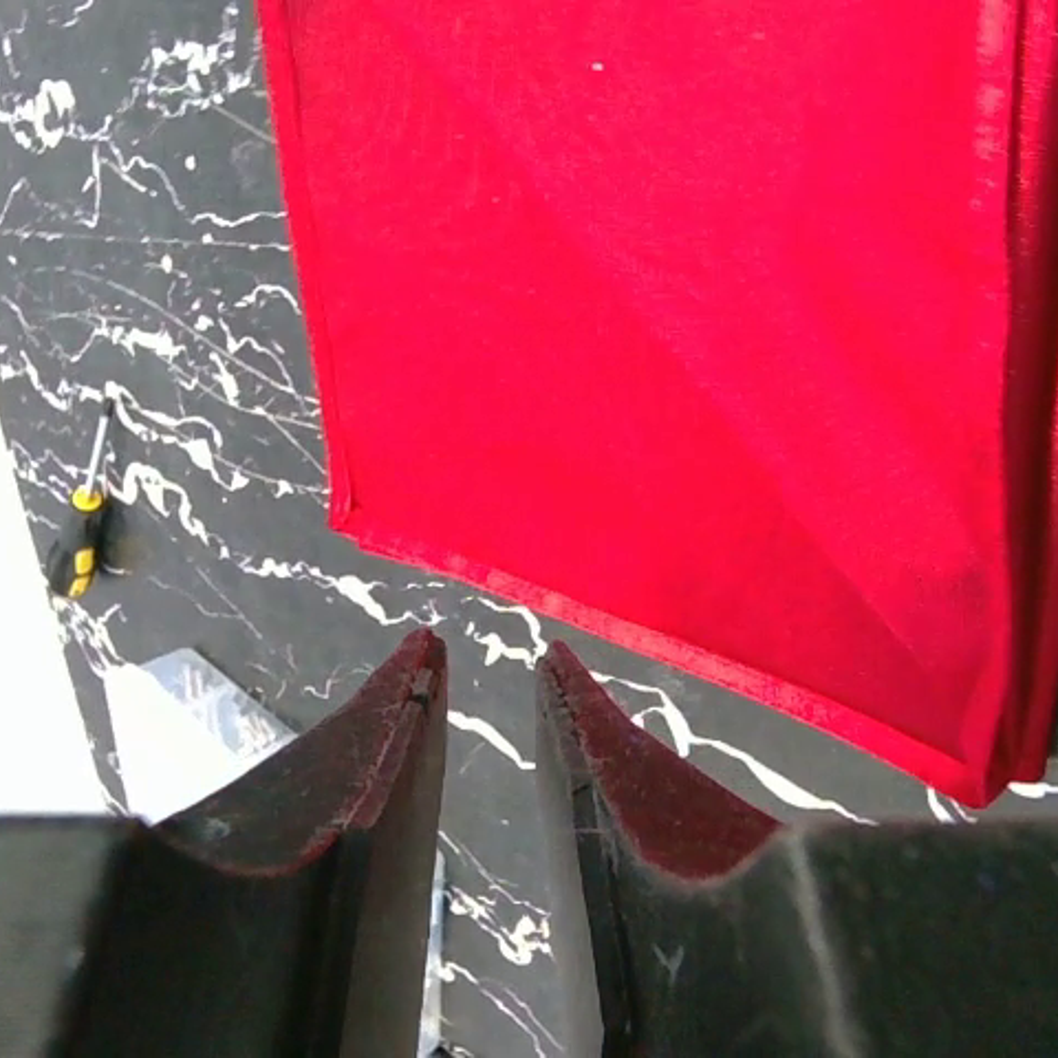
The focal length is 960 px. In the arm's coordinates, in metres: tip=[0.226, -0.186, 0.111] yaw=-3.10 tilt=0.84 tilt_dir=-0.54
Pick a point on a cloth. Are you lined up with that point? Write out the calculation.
Cloth: at (708, 236)
Where the gripper would land if lowered vertically: (781, 479)
Gap right in the picture: about -0.025 m
Gap up in the picture: about 0.050 m
Picture right, in the arm's axes = (cos(yaw), sin(yaw)) = (cos(-3.10), sin(-3.10)) = (-0.999, -0.042)
Picture up, in the arm's axes = (-sin(yaw), cos(yaw)) = (0.042, -0.999)
Move = gap right * picture right + gap up * picture up = -0.025 * (-0.999, -0.042) + 0.050 * (0.042, -0.999) = (0.027, -0.049) m
New position = tip + move = (0.226, -0.186) + (0.027, -0.049) = (0.253, -0.235) m
Length of the move = sqrt(0.027^2 + (-0.049)^2) = 0.056 m
Lined up (within 0.02 m)? 0.056 >= 0.02, so no
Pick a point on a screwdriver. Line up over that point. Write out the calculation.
Screwdriver: at (73, 552)
Where the gripper would land if lowered vertically: (781, 479)
Gap right in the picture: about -0.399 m
Gap up in the picture: about -0.155 m
Picture right, in the arm's axes = (cos(yaw), sin(yaw)) = (cos(-3.10), sin(-3.10)) = (-0.999, -0.042)
Picture up, in the arm's axes = (-sin(yaw), cos(yaw)) = (0.042, -0.999)
Move = gap right * picture right + gap up * picture up = -0.399 * (-0.999, -0.042) + (-0.155) * (0.042, -0.999) = (0.392, 0.172) m
New position = tip + move = (0.226, -0.186) + (0.392, 0.172) = (0.618, -0.014) m
Length of the move = sqrt(0.392^2 + 0.172^2) = 0.428 m
Already lined up (within 0.02 m)? 0.428 >= 0.02, so no
